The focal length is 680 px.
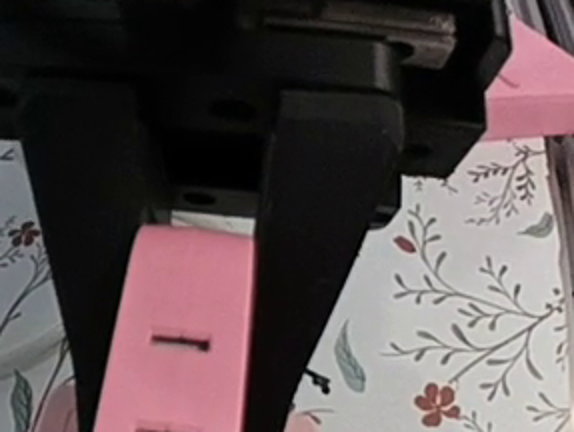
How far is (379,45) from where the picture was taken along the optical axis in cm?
10.4

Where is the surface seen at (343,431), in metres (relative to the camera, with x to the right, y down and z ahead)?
(0.022, 0.076, 0.236)

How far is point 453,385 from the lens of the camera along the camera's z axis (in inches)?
10.07

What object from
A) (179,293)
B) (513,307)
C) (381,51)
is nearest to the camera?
(179,293)

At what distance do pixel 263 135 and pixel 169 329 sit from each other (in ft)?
0.149

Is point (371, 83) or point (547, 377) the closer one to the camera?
point (371, 83)

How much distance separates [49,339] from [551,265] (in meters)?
0.225

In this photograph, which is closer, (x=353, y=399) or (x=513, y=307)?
(x=353, y=399)

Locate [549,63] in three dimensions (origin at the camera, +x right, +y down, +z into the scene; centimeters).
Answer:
(15.8, -8.9, 38.1)

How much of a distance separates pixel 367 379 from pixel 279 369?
0.158m

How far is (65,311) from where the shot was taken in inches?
3.91

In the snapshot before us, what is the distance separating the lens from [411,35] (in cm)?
11.1

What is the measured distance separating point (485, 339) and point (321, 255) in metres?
0.194

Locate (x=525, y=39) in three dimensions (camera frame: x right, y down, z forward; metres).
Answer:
(0.149, -0.107, 0.398)

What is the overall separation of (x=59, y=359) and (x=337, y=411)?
4.12 inches

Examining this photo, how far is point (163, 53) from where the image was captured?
0.326ft

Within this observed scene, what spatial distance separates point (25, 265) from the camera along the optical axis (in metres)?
0.268

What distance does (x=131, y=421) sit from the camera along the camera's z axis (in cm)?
7.1

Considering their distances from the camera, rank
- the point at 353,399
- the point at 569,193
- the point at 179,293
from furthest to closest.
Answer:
the point at 569,193, the point at 353,399, the point at 179,293

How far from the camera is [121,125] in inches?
3.87

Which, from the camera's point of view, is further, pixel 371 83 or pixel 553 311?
pixel 553 311

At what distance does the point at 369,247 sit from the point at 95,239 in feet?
0.693

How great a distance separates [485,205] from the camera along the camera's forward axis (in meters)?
0.330
